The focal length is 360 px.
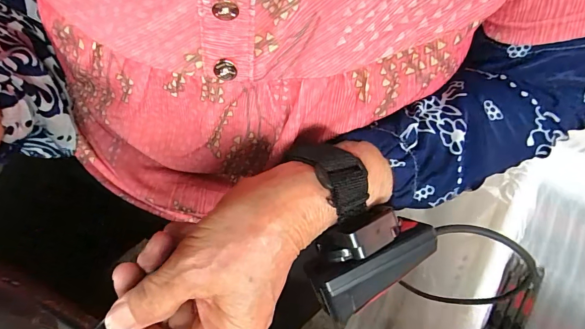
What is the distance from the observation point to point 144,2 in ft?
0.578

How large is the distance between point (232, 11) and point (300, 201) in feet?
0.307

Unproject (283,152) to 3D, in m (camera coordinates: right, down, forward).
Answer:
(-0.006, -0.008, 0.224)

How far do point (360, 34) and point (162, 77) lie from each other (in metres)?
0.108

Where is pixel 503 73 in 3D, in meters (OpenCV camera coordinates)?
(0.132, -0.057, 0.232)

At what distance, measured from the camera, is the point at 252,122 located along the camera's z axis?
0.225 meters

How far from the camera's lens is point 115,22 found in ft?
0.592

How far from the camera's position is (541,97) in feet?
0.730

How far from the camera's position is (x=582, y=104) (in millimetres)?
228

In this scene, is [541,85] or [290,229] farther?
[541,85]

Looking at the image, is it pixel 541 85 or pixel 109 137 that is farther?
pixel 109 137

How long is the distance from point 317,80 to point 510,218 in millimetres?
273

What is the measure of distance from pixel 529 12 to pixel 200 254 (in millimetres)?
205

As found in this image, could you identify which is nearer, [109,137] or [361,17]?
[361,17]

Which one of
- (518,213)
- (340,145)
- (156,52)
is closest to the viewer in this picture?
(156,52)

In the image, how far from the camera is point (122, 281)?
7.47 inches

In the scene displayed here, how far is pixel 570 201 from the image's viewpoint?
0.574 m

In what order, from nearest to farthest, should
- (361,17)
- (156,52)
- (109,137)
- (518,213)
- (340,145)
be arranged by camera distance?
1. (361,17)
2. (156,52)
3. (340,145)
4. (109,137)
5. (518,213)

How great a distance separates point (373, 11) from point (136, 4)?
4.47 inches

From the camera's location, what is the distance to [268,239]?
165 millimetres

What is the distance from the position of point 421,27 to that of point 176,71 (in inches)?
4.89

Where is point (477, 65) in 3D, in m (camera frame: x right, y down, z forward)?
(0.121, -0.065, 0.242)

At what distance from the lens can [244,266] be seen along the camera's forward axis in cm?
16.3
